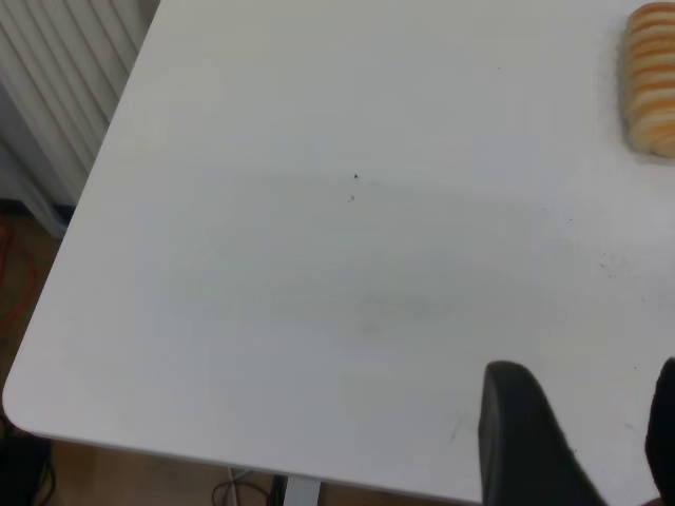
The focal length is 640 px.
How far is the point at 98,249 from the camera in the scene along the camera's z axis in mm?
490

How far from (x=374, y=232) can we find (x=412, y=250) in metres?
0.032

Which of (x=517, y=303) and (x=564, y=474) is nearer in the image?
(x=564, y=474)

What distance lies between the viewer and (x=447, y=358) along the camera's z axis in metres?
0.440

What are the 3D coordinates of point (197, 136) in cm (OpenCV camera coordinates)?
(-12.2, -10.3, 53.6)

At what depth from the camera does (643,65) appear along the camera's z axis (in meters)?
0.511

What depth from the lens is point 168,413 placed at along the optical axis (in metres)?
0.430

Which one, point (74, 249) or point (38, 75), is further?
point (38, 75)

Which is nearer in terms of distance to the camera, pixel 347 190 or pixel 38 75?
pixel 347 190

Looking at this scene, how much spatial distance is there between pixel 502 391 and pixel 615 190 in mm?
432

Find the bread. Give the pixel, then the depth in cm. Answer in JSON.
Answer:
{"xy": [651, 79], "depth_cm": 50.0}

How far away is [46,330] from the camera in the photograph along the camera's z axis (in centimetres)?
46.0

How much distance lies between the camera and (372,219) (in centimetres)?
49.2

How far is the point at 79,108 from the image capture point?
0.875m

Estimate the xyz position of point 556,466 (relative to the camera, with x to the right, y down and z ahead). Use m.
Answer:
(0.029, 0.028, 0.090)

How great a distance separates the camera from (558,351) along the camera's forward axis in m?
0.439

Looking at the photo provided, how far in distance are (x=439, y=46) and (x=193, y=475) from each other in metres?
0.915

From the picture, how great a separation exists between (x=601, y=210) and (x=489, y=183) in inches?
3.31
